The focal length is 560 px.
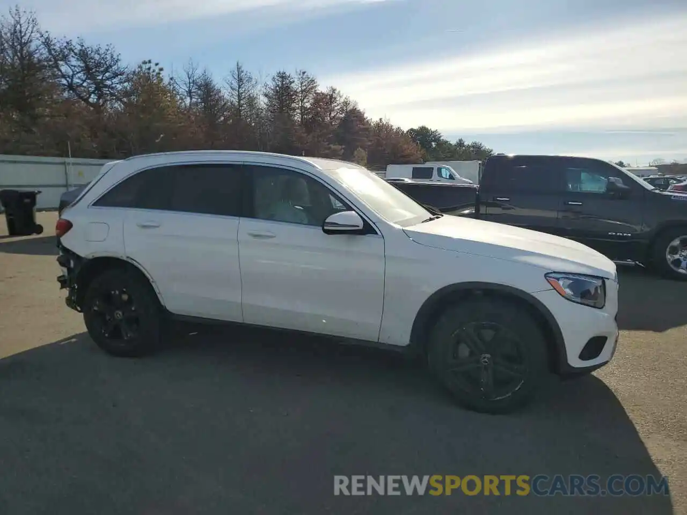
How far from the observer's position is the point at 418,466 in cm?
335

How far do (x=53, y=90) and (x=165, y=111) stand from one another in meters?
6.21

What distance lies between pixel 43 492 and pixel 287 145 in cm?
4160

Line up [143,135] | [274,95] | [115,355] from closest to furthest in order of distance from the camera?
[115,355] < [143,135] < [274,95]

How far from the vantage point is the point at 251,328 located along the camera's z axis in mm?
4730

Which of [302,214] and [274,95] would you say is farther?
[274,95]

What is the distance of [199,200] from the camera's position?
16.0 ft

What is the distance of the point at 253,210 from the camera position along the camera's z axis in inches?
184

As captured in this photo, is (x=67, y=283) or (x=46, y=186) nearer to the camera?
(x=67, y=283)

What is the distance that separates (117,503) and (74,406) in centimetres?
140

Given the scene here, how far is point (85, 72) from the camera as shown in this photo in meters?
37.4

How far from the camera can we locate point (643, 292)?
806cm

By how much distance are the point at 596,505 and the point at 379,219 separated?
2318 millimetres

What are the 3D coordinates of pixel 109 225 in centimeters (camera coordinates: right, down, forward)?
(-210, -29, 502)

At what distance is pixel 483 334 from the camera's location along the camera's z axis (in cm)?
393

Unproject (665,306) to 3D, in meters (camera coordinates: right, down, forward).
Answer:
(4.15, 0.63, 7.21)

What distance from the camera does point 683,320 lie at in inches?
257

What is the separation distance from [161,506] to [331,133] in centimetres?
4912

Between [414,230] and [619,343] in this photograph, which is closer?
[414,230]

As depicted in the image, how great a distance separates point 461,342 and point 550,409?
0.88 metres

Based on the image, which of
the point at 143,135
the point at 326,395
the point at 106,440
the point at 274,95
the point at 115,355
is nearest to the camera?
the point at 106,440

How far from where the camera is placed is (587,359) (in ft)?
12.7

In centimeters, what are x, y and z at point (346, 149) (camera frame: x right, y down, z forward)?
(35, -1083, 5625)
